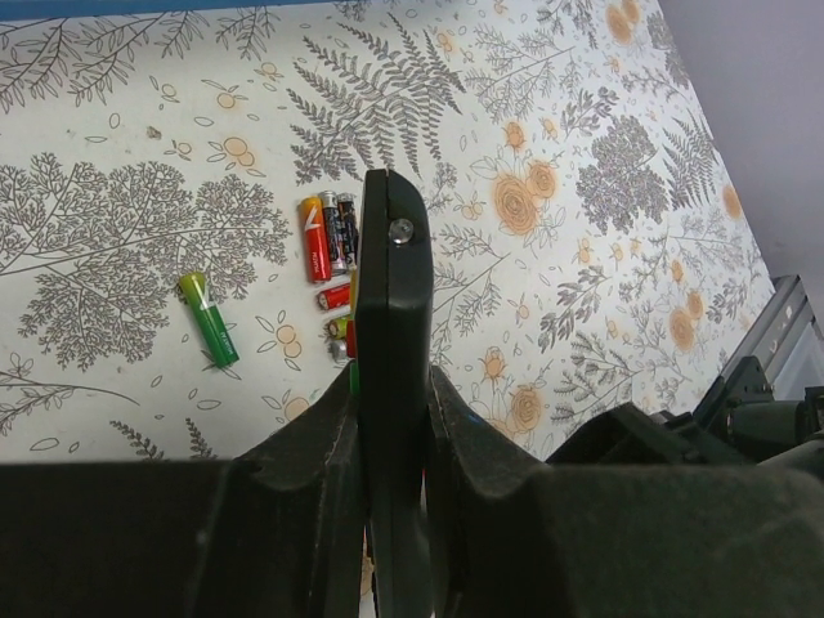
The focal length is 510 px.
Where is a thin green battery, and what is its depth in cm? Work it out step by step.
Position in the image: (193, 283)
Opposite edges: (188, 273), (229, 365)
Span in the image = √((229 - 188)² + (365 - 273)²) = 101 px
Actual span ≈ 4.3 cm
Distance = focal length · actual span / span in the image = 510 · 4.3 / 101 = 21.7 cm
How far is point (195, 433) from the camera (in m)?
0.214
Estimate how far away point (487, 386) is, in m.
0.311
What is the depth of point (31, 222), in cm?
19.4
